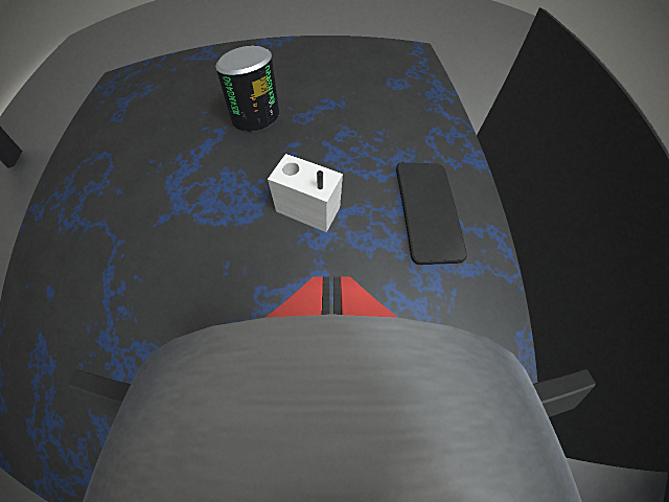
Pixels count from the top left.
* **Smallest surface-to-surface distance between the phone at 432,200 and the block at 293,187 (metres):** 0.08
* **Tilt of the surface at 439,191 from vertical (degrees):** 90
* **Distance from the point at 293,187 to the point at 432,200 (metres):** 0.17
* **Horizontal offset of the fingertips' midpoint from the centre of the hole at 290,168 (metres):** 0.17
